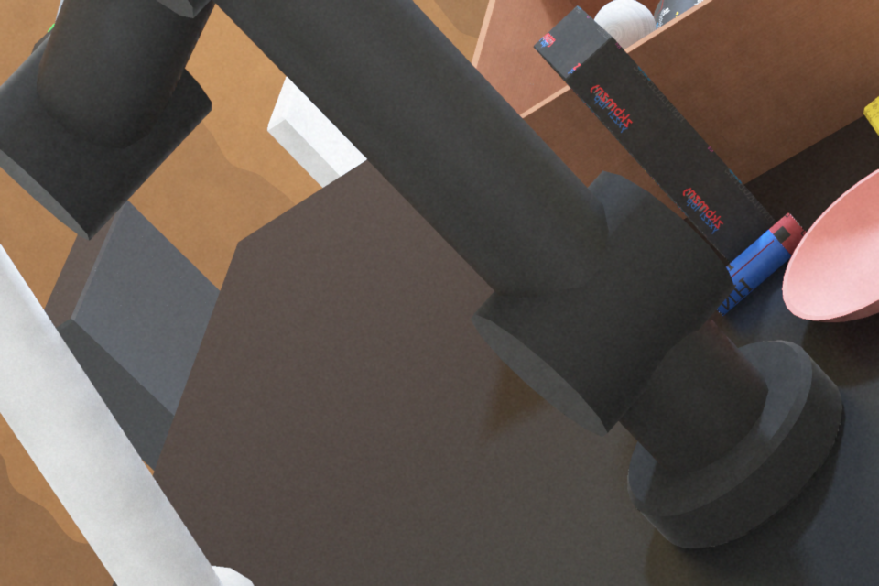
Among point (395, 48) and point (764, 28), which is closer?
point (395, 48)

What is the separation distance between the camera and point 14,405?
4.583ft

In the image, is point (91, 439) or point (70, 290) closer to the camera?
point (91, 439)

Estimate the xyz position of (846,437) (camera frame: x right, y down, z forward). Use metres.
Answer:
(0.215, 0.076, 1.425)

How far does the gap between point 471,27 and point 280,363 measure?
2.28m

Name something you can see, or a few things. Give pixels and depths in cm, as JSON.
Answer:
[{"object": "battery", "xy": [762, 259], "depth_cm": 159.6}]

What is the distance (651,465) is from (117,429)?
0.952 feet

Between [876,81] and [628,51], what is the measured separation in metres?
0.15

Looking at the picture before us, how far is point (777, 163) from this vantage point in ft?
5.59

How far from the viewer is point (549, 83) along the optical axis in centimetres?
191.2

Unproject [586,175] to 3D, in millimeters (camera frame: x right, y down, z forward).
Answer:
(95, -76, 1733)

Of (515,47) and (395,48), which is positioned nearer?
(395,48)

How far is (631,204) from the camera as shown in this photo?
1.39 meters

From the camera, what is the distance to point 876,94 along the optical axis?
1661 millimetres

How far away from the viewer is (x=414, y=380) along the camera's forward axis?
72.86 inches

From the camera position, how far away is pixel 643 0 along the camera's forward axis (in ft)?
6.52

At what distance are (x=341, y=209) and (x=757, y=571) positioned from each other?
0.85m

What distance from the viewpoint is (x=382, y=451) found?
1.80 m
